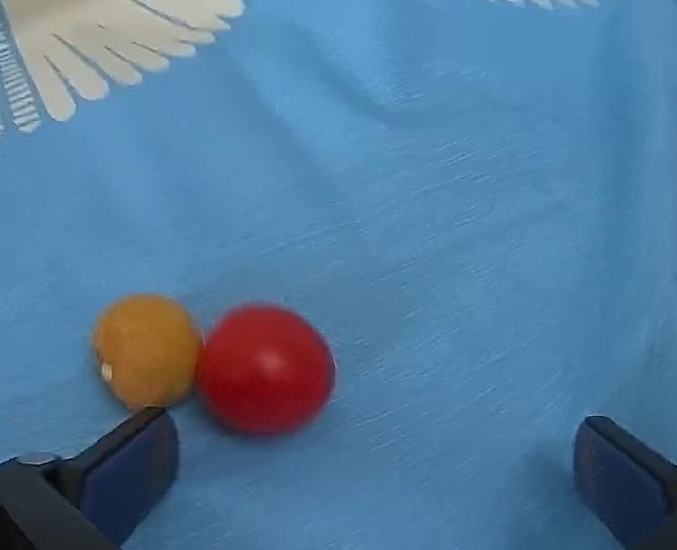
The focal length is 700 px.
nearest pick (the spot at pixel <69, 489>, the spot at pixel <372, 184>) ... the spot at pixel <69, 489>
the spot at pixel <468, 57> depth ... 273 mm
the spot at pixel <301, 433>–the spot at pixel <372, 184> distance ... 90 mm
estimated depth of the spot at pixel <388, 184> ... 217 mm
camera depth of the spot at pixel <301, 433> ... 154 mm
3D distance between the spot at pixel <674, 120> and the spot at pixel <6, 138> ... 246 mm
